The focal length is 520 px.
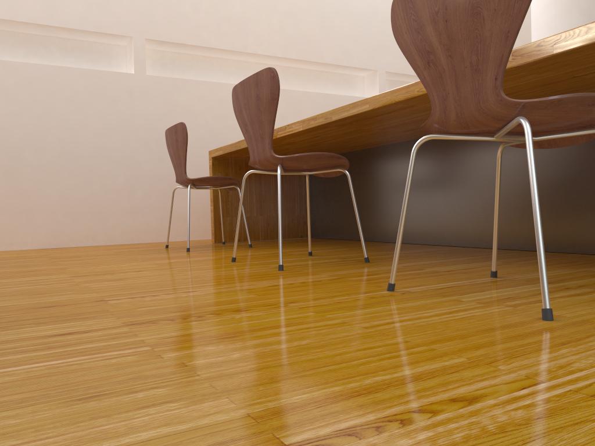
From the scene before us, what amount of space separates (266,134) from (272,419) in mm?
1433

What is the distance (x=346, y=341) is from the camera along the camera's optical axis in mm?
774

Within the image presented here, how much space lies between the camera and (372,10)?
4702 mm

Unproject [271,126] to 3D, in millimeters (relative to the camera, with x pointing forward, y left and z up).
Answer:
(1791, 90, 336)

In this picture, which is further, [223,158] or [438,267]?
[223,158]

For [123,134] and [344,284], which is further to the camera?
[123,134]

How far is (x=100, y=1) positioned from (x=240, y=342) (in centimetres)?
349

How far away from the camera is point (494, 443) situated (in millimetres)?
427

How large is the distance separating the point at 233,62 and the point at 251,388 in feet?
13.2

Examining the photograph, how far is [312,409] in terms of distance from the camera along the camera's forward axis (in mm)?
513

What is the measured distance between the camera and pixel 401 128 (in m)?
2.35

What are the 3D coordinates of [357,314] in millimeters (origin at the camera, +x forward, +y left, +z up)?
(967, -113, -172)

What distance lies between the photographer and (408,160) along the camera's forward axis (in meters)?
2.78

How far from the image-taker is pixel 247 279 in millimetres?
1516

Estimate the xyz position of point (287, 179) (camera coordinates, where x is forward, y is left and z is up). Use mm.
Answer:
(3616, 71, 304)

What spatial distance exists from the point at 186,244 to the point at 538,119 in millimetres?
2641

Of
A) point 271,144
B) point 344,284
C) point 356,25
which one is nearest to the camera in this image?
point 344,284

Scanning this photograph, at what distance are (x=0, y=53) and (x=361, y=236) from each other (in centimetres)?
295

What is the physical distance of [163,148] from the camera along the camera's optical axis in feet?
12.4

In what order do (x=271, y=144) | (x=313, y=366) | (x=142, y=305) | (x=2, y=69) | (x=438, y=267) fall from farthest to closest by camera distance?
(x=2, y=69) → (x=271, y=144) → (x=438, y=267) → (x=142, y=305) → (x=313, y=366)

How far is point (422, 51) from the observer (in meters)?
1.13

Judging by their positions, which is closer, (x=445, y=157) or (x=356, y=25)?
(x=445, y=157)

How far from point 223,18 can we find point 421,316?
361cm
